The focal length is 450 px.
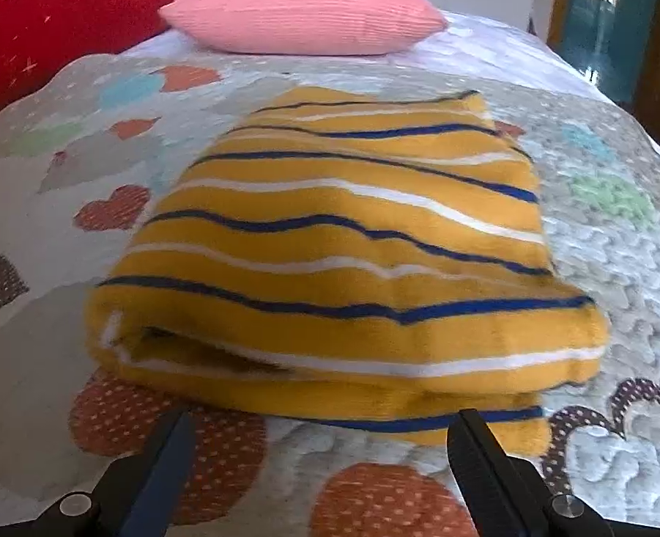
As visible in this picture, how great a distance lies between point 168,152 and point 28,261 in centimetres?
16.4

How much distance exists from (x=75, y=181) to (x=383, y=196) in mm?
279

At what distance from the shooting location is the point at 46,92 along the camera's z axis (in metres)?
0.526

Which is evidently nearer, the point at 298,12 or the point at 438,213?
the point at 438,213

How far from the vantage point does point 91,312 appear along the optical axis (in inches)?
6.50

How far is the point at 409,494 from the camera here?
15.2 centimetres

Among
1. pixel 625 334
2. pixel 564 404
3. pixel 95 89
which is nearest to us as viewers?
pixel 564 404

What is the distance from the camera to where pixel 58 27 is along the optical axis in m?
0.545

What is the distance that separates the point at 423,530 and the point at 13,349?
211 mm

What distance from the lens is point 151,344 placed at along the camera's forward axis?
177 millimetres

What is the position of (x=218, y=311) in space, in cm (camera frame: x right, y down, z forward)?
(-4.1, 1.6, 16.3)

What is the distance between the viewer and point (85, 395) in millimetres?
174

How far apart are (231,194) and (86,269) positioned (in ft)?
0.377

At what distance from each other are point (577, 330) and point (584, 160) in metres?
0.328

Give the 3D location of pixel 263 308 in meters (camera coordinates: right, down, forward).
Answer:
(-0.025, 0.015, 0.166)

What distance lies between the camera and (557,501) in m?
0.070

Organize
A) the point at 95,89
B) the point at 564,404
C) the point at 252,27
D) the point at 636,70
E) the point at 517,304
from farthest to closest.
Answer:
the point at 636,70, the point at 252,27, the point at 95,89, the point at 564,404, the point at 517,304

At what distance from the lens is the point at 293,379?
6.58 inches

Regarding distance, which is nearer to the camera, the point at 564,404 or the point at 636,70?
the point at 564,404

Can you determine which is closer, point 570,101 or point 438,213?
point 438,213

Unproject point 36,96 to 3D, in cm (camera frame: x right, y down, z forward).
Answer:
(-42.2, -25.7, 51.8)

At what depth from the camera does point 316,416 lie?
0.550 feet

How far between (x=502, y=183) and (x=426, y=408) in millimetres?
116
